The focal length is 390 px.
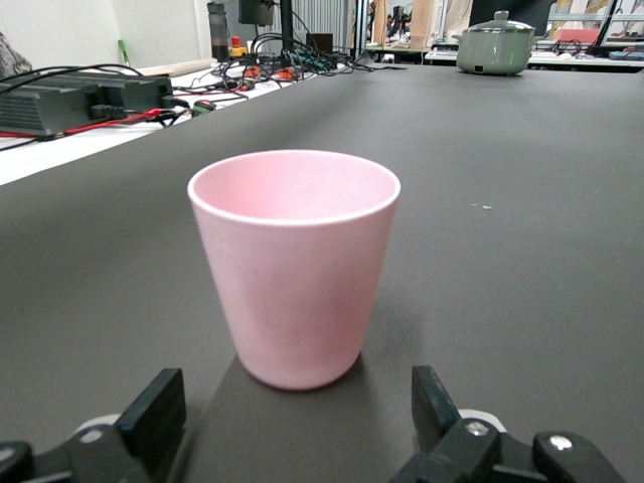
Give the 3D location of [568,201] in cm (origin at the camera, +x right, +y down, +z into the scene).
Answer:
(21.5, -3.9, 34.3)

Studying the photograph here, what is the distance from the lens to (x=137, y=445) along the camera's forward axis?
11.4cm

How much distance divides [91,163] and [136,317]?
0.978 ft

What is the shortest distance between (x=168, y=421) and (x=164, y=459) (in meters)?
0.012

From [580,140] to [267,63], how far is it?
3.370 feet

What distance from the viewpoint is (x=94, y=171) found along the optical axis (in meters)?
0.395

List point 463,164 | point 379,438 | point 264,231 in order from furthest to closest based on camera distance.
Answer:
1. point 463,164
2. point 379,438
3. point 264,231

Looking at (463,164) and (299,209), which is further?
(463,164)

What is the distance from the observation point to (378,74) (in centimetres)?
127.0

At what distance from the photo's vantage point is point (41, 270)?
234 mm

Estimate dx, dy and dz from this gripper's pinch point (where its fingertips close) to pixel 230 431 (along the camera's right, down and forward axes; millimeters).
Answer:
(-24, 6, -22)

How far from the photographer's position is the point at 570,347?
0.183 metres

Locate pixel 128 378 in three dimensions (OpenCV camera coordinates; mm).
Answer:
(-83, 56, 163)

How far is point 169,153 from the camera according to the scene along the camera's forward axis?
456mm

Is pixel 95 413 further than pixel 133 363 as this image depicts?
No

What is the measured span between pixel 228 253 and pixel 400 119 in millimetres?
588

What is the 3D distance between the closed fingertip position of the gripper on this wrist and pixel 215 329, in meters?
0.055

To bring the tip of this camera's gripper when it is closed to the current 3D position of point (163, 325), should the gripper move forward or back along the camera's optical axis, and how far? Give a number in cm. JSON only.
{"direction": "forward", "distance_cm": 2.9}

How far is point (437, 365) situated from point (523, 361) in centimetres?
4.0

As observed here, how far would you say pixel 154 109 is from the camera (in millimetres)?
595

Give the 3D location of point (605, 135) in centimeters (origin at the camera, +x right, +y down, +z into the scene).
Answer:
(41.5, -16.4, 57.3)

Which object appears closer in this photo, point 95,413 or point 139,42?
point 95,413

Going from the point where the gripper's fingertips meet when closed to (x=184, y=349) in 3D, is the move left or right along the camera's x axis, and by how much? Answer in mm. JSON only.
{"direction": "left", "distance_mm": 54}

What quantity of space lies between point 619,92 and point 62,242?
1.251 meters

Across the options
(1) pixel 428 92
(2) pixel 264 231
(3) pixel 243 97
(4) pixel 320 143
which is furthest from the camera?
(1) pixel 428 92

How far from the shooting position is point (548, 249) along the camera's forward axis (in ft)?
0.879

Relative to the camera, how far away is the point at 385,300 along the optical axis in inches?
8.44
